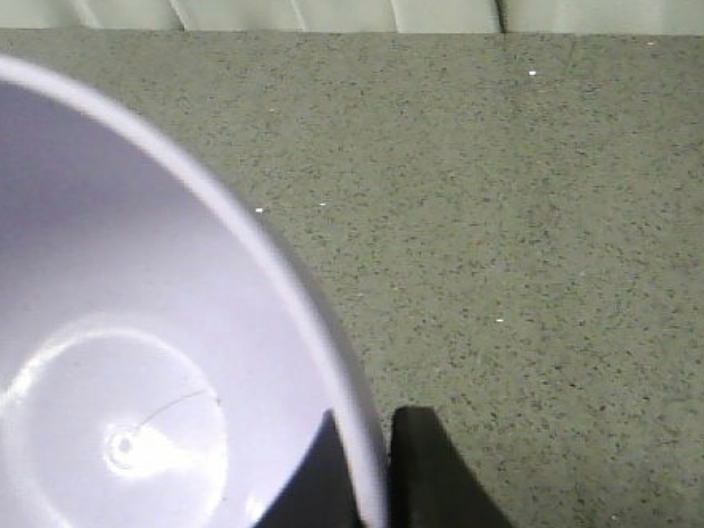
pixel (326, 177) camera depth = 62 cm.
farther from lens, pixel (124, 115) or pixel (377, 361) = Pixel (377, 361).
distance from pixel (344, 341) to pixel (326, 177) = 52 cm.
